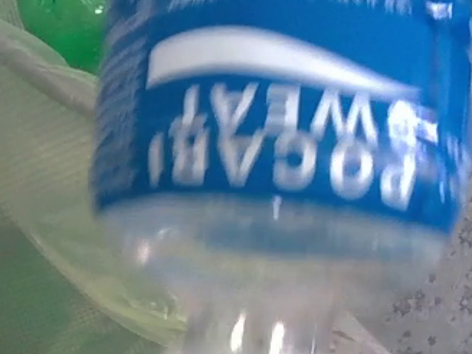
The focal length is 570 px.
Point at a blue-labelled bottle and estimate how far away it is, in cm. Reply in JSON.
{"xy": [281, 167], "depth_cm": 7.3}
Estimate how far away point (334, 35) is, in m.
0.073
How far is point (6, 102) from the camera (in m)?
0.211
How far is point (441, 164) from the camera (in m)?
0.077
